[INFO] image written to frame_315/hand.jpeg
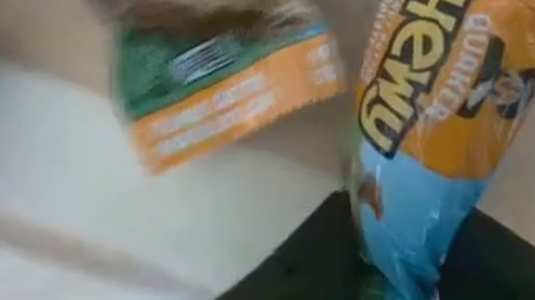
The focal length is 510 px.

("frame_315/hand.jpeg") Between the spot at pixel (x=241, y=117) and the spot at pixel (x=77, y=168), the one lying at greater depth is the spot at pixel (x=77, y=168).
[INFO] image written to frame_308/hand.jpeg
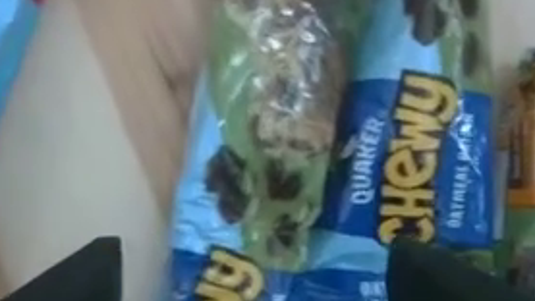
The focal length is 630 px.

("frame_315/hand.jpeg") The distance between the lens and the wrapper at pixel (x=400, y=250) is 83 mm.
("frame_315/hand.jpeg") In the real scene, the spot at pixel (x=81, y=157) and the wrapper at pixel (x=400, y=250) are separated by 74 mm, point to point.
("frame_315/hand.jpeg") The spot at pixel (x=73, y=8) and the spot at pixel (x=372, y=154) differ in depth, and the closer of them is the spot at pixel (x=372, y=154).
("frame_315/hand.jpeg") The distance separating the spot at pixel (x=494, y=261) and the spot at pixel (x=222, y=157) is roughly 63 mm.
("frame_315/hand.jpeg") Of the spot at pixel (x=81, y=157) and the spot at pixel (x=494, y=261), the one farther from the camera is the spot at pixel (x=81, y=157).
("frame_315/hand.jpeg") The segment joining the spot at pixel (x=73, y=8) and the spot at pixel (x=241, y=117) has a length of 43 mm.
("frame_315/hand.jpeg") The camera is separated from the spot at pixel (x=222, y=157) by 114 mm.
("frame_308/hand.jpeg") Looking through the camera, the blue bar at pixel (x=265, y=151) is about 117 mm away.
